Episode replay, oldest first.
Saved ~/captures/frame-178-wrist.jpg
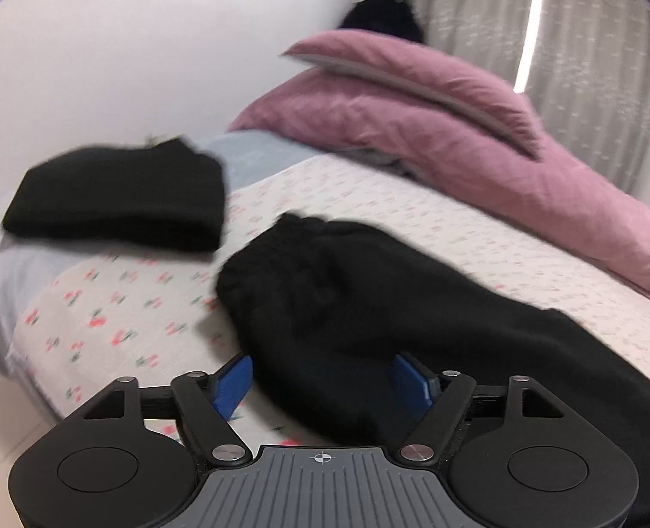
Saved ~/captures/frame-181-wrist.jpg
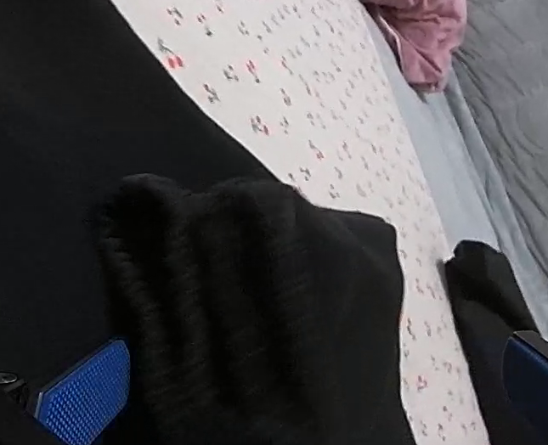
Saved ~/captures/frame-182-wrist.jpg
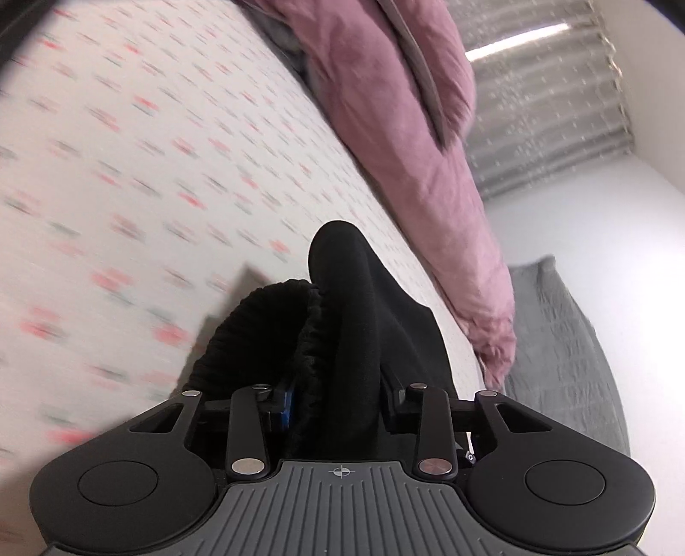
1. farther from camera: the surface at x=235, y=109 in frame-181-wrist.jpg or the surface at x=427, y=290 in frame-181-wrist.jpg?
The surface at x=427, y=290 in frame-181-wrist.jpg.
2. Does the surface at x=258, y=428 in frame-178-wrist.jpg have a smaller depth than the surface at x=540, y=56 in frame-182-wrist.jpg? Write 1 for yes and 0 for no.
1
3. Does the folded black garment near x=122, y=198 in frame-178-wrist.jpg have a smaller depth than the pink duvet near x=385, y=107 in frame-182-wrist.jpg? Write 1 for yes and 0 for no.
1
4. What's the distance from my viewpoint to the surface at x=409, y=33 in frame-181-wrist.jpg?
About 0.981 meters.
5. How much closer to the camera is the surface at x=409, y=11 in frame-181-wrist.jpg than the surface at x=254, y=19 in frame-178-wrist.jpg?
0.208 meters.
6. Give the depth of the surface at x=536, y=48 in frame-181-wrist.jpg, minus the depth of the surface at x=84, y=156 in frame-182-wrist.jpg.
1.202 meters.
